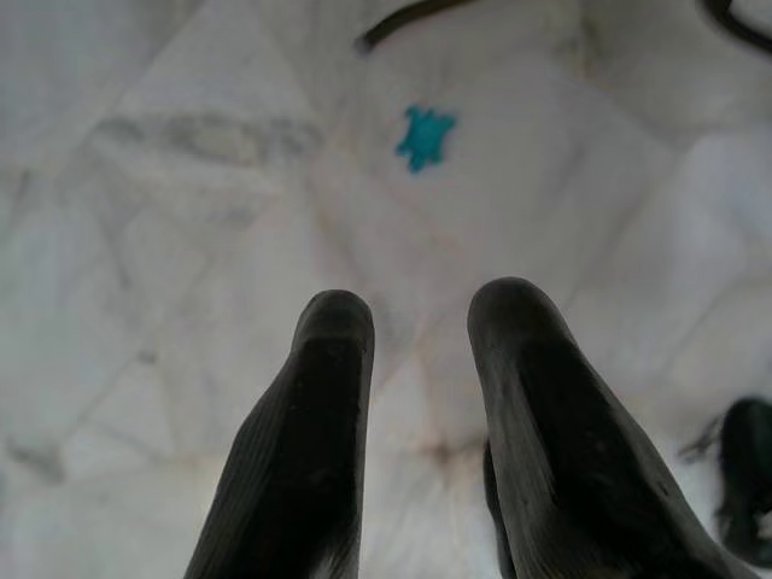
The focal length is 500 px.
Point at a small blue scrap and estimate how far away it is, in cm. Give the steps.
Pixel: (422, 144)
Opposite edges: (412, 171), (433, 109)
Apparent size = √((433 − 412)² + (171 − 109)²) = 65 px
Physical size ≈ 9.3 cm
Distance = focal length × physical size / apparent size = 500 × 9.3 / 65 = 71.5 cm
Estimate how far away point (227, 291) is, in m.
0.741
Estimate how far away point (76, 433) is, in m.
0.798
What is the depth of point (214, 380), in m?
0.733
